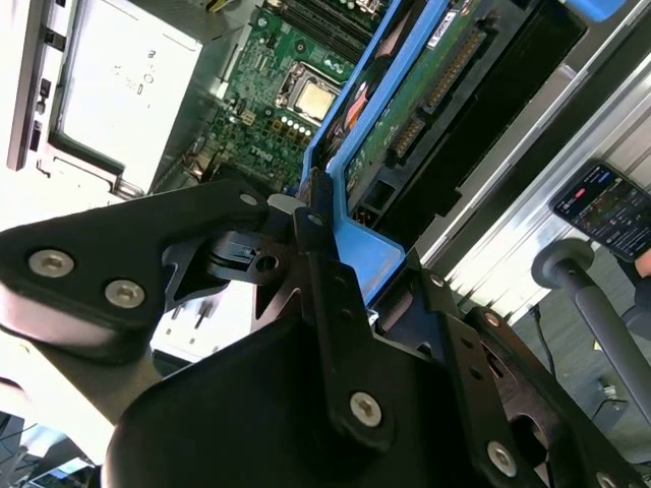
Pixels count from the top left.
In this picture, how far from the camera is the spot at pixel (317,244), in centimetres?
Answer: 10.7 cm
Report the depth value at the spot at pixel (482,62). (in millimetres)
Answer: 112 mm
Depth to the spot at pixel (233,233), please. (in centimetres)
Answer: 10.3 cm
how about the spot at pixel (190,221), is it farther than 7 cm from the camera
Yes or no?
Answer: Yes
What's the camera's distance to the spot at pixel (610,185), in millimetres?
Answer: 477 mm
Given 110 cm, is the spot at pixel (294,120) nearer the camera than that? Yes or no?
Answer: Yes
